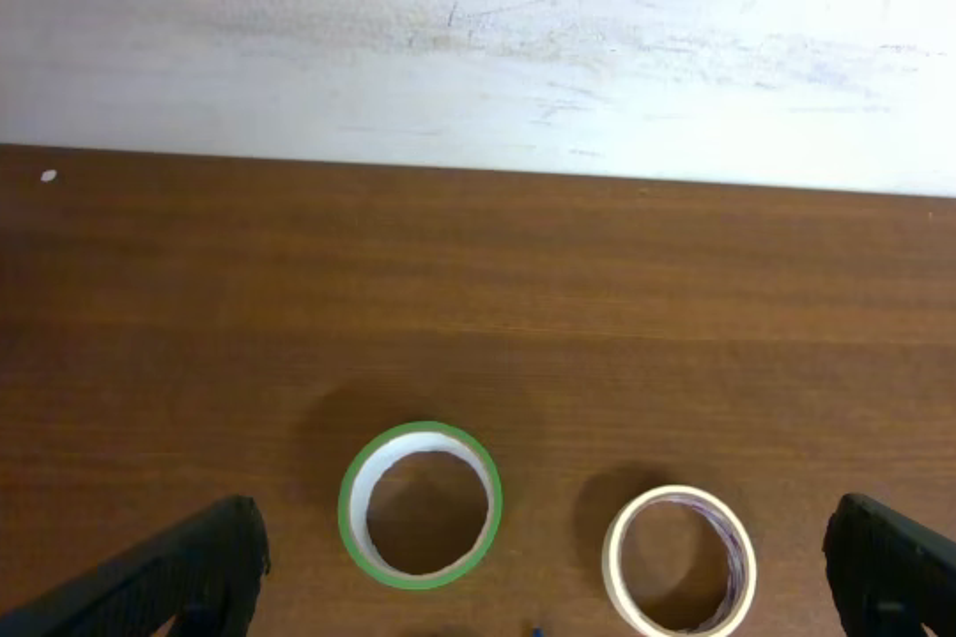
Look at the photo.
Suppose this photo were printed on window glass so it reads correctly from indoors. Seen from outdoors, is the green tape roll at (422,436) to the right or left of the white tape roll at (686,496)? right
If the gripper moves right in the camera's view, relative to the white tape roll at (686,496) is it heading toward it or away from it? toward it
